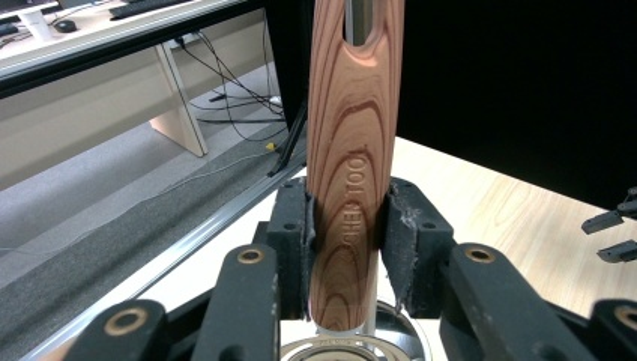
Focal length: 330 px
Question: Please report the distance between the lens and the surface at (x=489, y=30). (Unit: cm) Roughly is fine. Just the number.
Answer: 83

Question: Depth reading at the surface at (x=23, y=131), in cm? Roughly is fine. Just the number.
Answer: 123

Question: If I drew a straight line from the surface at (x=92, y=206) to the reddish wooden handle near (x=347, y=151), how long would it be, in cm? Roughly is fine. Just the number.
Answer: 195

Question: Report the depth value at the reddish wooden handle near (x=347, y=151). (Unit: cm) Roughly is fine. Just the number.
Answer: 9

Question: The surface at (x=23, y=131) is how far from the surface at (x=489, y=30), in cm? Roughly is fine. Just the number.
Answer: 162

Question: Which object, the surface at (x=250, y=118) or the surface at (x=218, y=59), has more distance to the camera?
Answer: surface at (x=250, y=118)

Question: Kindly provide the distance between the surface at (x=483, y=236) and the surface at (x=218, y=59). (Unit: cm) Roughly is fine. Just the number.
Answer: 160

